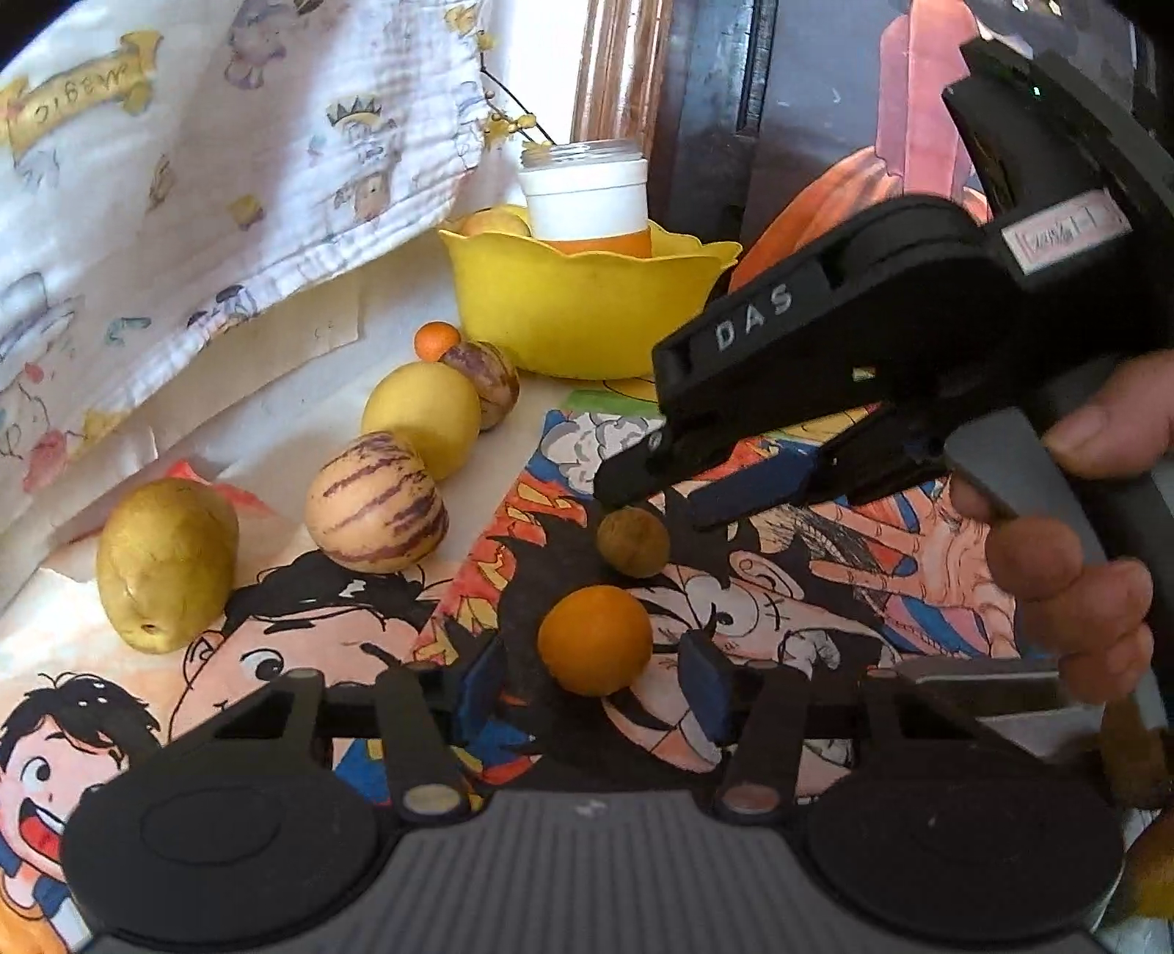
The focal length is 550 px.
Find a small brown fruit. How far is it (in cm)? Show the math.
Pixel: (629, 538)
Opposite edges: (596, 543), (669, 543)
Size in pixels = 669 - 596 = 73 px
Physical size ~ 2.8 cm
Depth = focal length * physical size / size in pixels = 550 * 2.8 / 73 = 21.1 cm
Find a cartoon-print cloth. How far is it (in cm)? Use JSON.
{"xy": [197, 164], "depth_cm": 14.1}
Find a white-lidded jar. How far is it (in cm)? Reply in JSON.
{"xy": [585, 190], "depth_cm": 29.1}
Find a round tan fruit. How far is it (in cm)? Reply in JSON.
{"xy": [376, 514], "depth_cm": 17.2}
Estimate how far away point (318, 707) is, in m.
0.08
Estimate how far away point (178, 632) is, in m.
0.13
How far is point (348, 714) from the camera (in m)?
0.09
